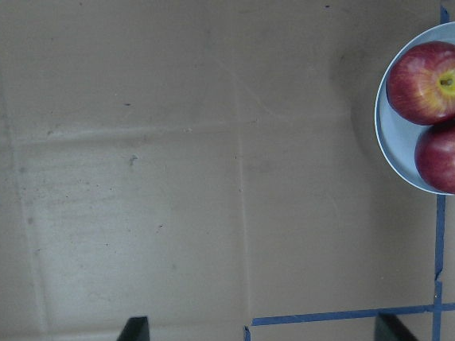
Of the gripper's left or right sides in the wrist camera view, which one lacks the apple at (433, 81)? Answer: Left
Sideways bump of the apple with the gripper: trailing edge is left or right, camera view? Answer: Left
